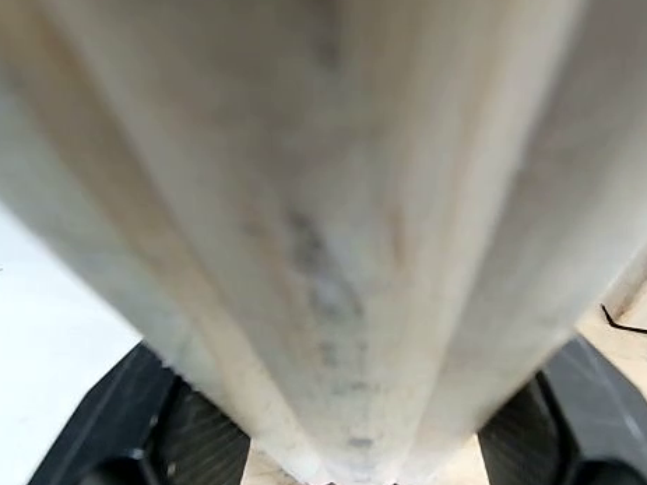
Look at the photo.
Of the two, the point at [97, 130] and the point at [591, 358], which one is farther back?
The point at [591, 358].

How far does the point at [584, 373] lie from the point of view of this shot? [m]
0.058 metres.

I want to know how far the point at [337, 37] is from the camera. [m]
0.031 metres.

